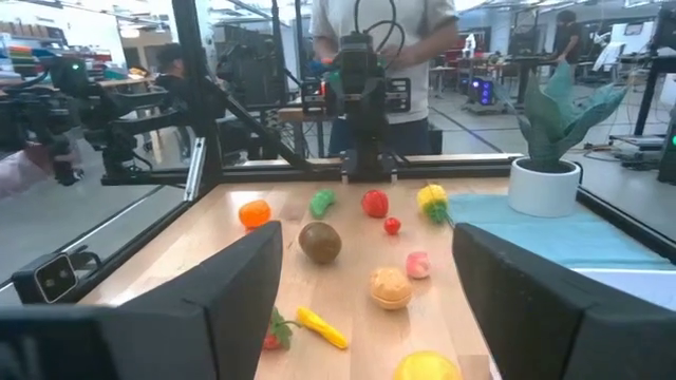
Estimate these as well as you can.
lateral gap from the gripper to the yellow lemon @ <424, 365> (centimeters): right: 5.2
required lateral move for the produce @ <311, 321>: left
approach-axis distance from the jaw tips to the produce @ <311, 321> (centimeters): 17.9
approach-axis distance from the jaw tips to the yellow lemon @ <424, 365> (centimeters): 8.9
